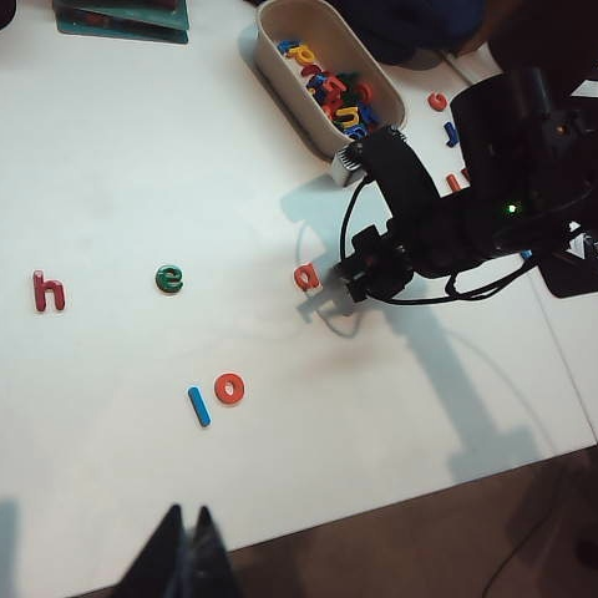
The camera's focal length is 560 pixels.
Tell me how much farther the gripper must advance to line up with the blue bar at pixel (198, 404). No need to be exact.
About 28 centimeters.
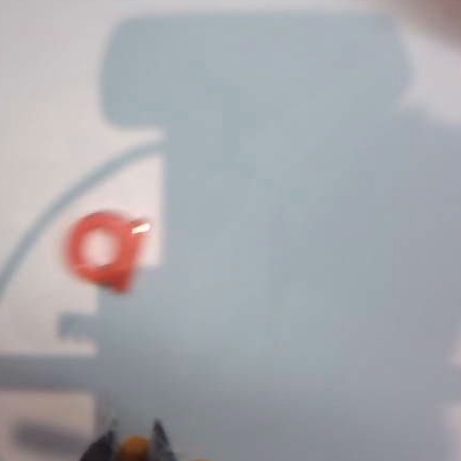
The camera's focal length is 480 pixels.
Tell me how much farther the gripper must advance to line up with the red-orange letter at pixel (106, 250). No need to be exact.
About 6 centimeters.
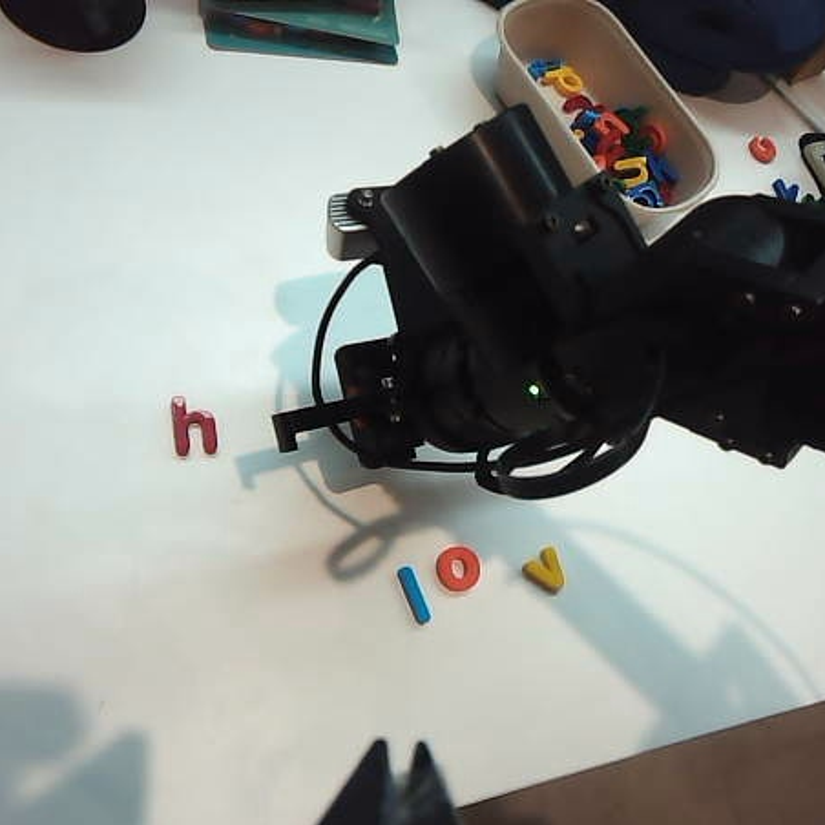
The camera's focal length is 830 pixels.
Tell me how much farther the gripper must advance to line up with the blue bar at pixel (413, 594). No need to be exact.
About 28 centimeters.
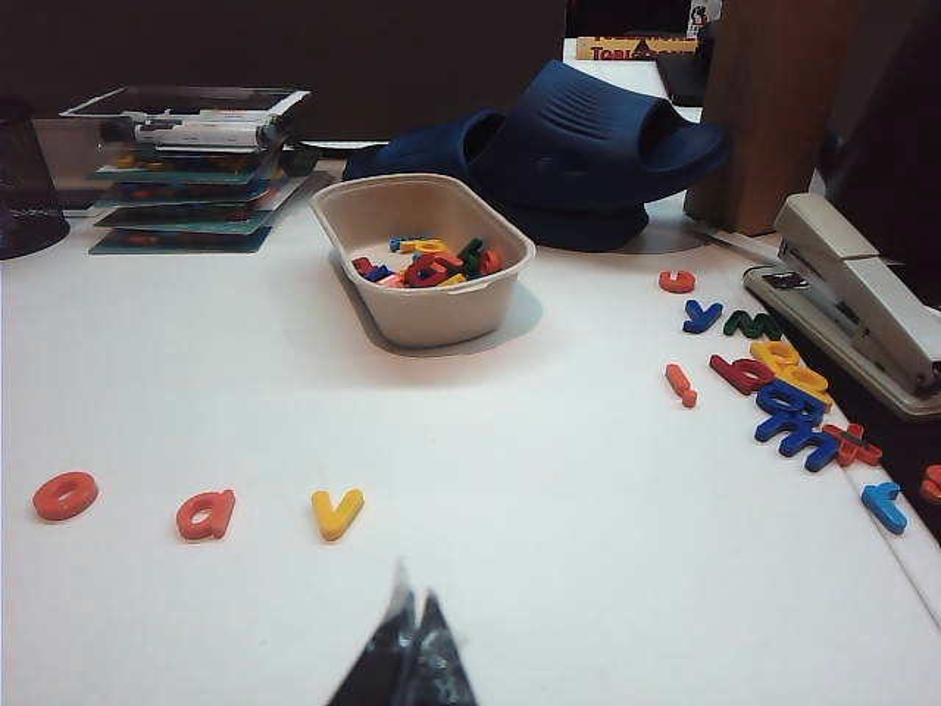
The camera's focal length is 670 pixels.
Tell me how much farther the gripper must advance to line up with the grey stapler at pixel (860, 302). No need to be exact.
About 27 centimeters.
